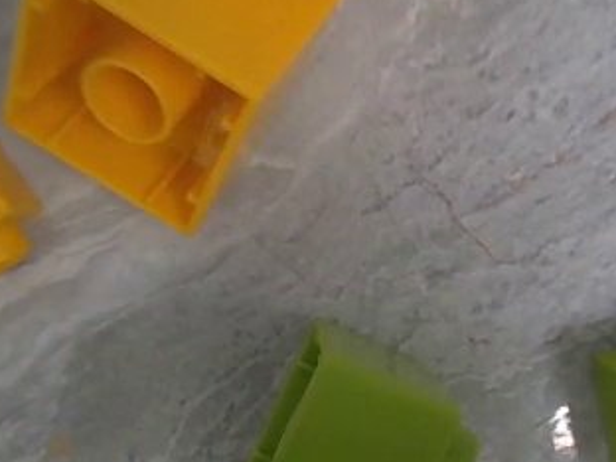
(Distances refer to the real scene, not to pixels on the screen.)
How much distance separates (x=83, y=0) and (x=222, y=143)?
26 millimetres

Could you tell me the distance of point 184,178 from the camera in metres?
0.118

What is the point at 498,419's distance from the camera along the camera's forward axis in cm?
12.6

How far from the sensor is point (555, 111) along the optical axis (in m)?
0.125

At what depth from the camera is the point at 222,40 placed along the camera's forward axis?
0.309 feet

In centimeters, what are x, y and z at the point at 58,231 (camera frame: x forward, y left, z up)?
(12.4, 3.9, 0.0)

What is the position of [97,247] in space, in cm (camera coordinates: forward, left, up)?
(12.4, 3.3, -0.3)

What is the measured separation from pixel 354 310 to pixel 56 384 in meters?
0.048

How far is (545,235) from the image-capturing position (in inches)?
4.94

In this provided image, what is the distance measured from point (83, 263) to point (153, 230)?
12mm

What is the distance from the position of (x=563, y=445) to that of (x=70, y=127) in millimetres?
93

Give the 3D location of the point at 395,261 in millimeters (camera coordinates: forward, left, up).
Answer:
(125, -14, -5)

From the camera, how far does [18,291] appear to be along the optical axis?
0.124 meters

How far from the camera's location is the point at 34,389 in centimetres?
12.5

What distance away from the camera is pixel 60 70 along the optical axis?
113 millimetres

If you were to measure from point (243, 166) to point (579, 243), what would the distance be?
5.6cm

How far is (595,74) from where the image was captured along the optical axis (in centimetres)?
12.5

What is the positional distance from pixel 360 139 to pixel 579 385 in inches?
2.17
